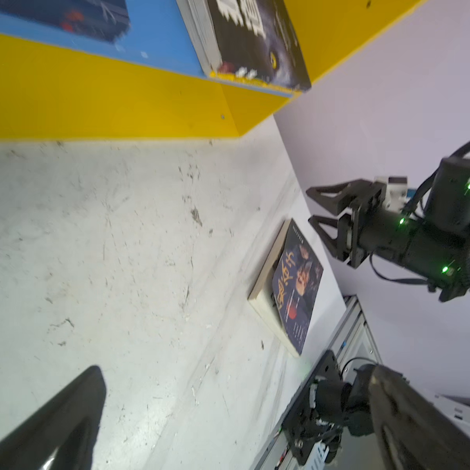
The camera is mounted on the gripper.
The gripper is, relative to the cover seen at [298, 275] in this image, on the left.
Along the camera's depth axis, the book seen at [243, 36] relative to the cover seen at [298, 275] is closer.
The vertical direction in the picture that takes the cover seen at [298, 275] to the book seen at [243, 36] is up.
